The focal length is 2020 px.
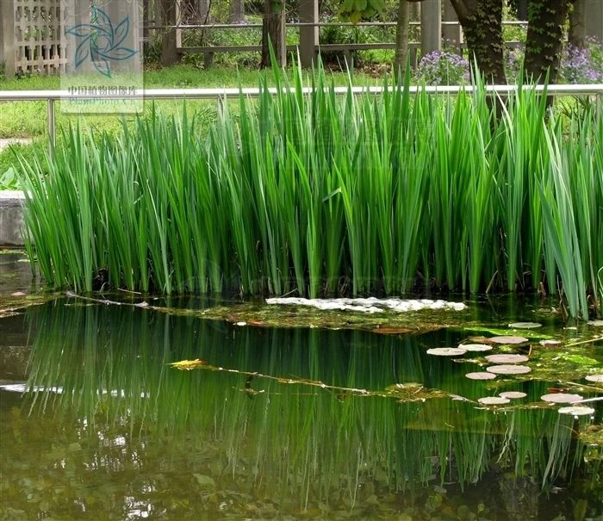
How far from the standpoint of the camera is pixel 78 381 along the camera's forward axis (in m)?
6.67

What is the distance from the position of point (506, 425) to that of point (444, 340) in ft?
5.88

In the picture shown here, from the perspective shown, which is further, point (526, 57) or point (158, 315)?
point (526, 57)

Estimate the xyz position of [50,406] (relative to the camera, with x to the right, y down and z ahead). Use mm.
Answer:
(-760, 443, 6128)

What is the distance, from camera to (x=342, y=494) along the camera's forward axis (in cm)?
477

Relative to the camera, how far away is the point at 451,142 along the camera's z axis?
8.74m

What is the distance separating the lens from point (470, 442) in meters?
5.39

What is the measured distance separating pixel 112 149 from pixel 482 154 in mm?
2058

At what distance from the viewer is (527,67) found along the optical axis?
1340 cm

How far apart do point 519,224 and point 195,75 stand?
31.0ft

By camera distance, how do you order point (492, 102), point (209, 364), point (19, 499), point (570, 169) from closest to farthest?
1. point (19, 499)
2. point (209, 364)
3. point (570, 169)
4. point (492, 102)

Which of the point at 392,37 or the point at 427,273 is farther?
the point at 392,37

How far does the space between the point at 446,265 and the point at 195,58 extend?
407 inches

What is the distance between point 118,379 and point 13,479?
1.78 meters

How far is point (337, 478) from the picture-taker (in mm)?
4983

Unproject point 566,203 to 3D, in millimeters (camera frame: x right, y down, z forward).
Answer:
(1049, -225, 8022)

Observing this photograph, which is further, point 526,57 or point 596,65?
point 596,65

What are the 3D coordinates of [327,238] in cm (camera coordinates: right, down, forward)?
(12, -10, 892)

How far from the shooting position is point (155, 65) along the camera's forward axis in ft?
61.9

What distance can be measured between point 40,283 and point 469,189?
2.35m

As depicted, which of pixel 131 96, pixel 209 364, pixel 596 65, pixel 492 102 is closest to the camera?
pixel 209 364

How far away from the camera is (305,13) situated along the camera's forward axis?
17.7 meters

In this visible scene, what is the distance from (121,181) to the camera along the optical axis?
9277 mm
